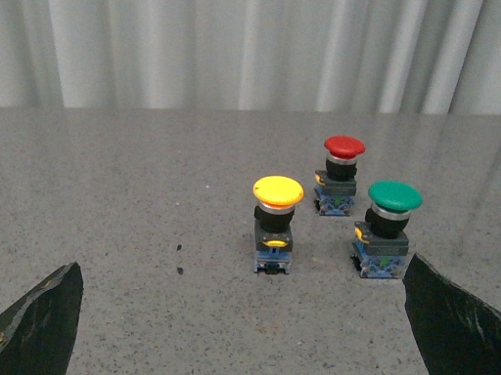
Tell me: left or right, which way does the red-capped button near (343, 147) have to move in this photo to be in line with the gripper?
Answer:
left
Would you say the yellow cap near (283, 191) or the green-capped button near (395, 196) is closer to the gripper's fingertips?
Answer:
yellow cap
